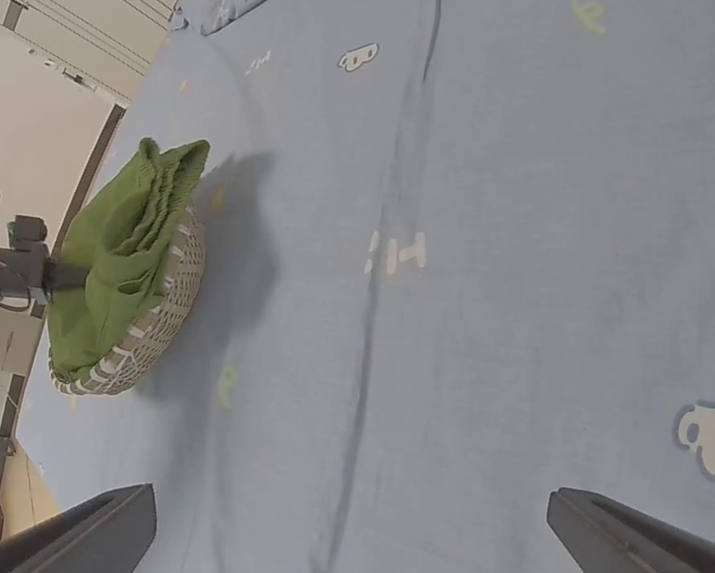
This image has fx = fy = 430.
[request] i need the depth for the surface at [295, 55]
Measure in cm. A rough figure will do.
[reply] Maybe 51 centimeters.
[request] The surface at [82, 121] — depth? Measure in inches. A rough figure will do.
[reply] Estimated at 109 inches.
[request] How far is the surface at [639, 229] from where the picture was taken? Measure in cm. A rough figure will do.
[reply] The surface at [639, 229] sits about 21 centimeters away.
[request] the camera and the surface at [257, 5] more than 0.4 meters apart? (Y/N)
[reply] Y
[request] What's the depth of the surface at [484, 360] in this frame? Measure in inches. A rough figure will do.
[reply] Estimated at 9 inches.
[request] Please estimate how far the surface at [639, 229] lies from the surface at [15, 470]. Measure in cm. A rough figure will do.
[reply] 356 centimeters
